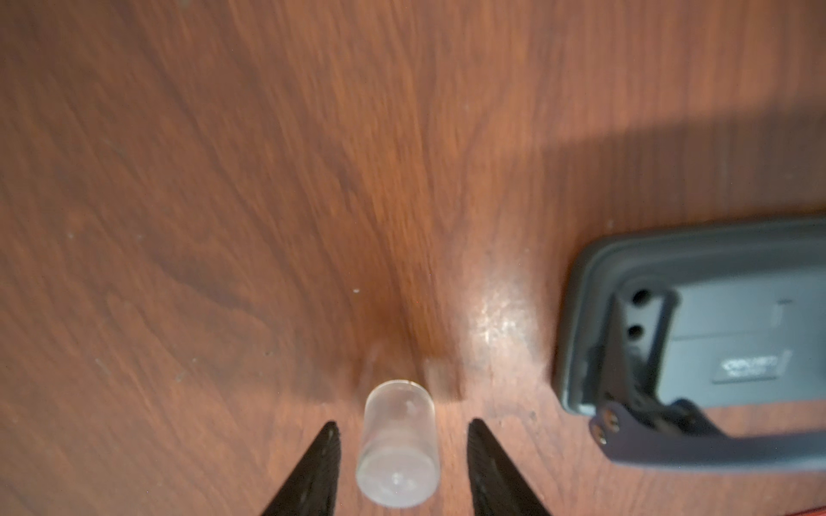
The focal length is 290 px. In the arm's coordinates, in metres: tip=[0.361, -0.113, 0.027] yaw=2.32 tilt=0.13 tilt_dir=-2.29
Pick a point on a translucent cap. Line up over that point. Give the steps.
Translucent cap: at (398, 446)
Where the gripper would land: (407, 430)
Gap right in the picture ≈ -0.002 m
Gap up in the picture ≈ 0.005 m (measured parallel to the ground, though from here the point appears below the landing spot)
Picture right, in the arm's axes = (cos(yaw), sin(yaw)) = (cos(2.32), sin(2.32)) = (-0.681, 0.732)
Picture up, in the arm's axes = (-sin(yaw), cos(yaw)) = (-0.732, -0.681)
Move = gap right * picture right + gap up * picture up = -0.002 * (-0.681, 0.732) + 0.005 * (-0.732, -0.681) = (-0.002, -0.005) m
Target = tip + move = (0.361, -0.113) + (-0.002, -0.005) = (0.359, -0.118) m
Distance to move = sqrt((-0.002)^2 + (-0.005)^2) = 0.005 m
Lined up to begin with (within 0.02 m)? 0.005 < 0.02, so yes
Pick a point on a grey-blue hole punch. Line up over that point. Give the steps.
Grey-blue hole punch: at (716, 347)
Where the gripper would land: (407, 430)
Gap right in the picture ≈ 0.097 m
Gap up in the picture ≈ 0.026 m
Picture right, in the arm's axes = (cos(yaw), sin(yaw)) = (cos(2.32), sin(2.32)) = (-0.681, 0.732)
Picture up, in the arm's axes = (-sin(yaw), cos(yaw)) = (-0.732, -0.681)
Move = gap right * picture right + gap up * picture up = 0.097 * (-0.681, 0.732) + 0.026 * (-0.732, -0.681) = (-0.085, 0.053) m
Target = tip + move = (0.361, -0.113) + (-0.085, 0.053) = (0.276, -0.060) m
Distance to move = sqrt((-0.085)^2 + 0.053^2) = 0.100 m
Lined up to begin with (within 0.02 m)? 0.100 >= 0.02, so no
